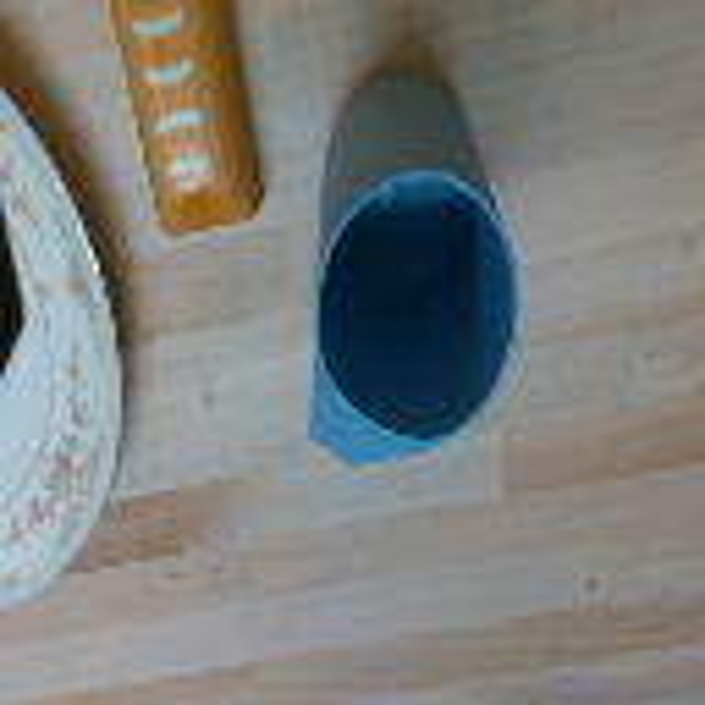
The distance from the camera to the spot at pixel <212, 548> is 392 millimetres.
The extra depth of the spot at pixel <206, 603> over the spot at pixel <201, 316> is 58 millimetres.
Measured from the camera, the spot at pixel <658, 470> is 379 millimetres away.
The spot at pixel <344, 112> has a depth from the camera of 310 millimetres.
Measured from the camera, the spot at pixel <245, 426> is 367 millimetres away.
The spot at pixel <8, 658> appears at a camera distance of 417 millimetres.
